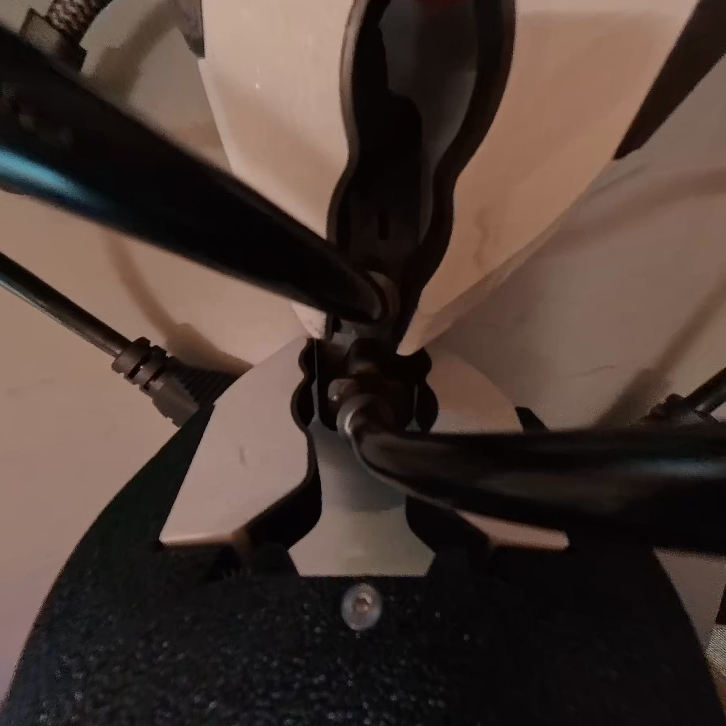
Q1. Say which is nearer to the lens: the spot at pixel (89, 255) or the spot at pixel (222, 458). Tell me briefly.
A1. The spot at pixel (222, 458), by the look of it.

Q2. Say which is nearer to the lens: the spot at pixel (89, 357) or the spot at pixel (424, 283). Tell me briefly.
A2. The spot at pixel (424, 283), by the look of it.

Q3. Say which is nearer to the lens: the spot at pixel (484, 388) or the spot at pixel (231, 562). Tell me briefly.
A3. The spot at pixel (231, 562), by the look of it.

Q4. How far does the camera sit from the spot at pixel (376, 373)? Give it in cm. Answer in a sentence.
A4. The camera is 9.9 centimetres from the spot at pixel (376, 373).

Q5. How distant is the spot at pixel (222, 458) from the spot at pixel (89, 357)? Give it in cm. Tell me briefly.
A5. Around 12.5 centimetres.

